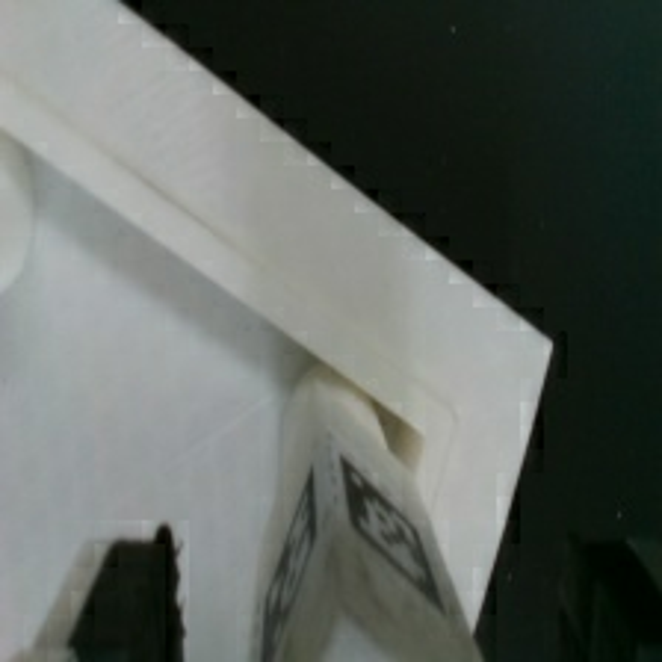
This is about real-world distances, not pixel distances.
Length of the straight line joining the spot at pixel column 110, row 338 and the spot at pixel column 379, row 438?
Answer:
about 85 millimeters
Length of the straight line joining the spot at pixel column 122, row 506 and the spot at pixel column 19, row 341?
Answer:
about 42 millimeters
Length of the straight line joining the spot at pixel column 577, row 332 and the spot at pixel column 101, row 350?
Answer:
about 155 millimeters
What distance is the spot at pixel column 101, row 350 from the camera at?
Answer:
about 145 millimeters
